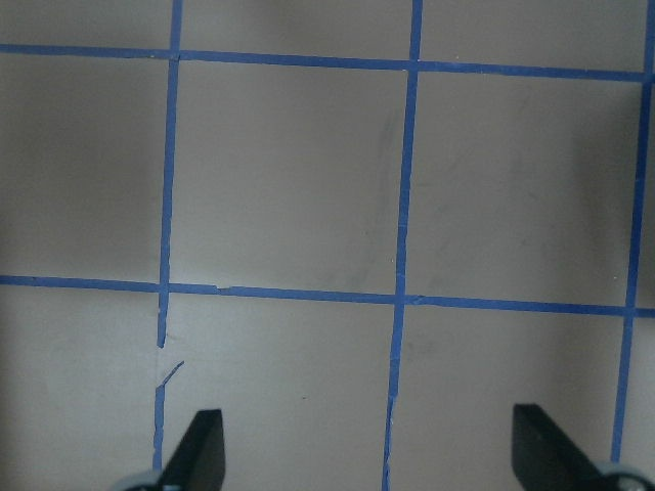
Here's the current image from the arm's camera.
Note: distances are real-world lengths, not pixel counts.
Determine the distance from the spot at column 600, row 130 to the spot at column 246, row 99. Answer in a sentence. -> Going straight from the spot at column 600, row 130 to the spot at column 246, row 99 covers 36.4 cm.
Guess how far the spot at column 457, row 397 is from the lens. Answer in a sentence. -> From the lens, the spot at column 457, row 397 is about 50.5 cm away.
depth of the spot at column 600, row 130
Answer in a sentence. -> The spot at column 600, row 130 has a depth from the camera of 48.5 cm.
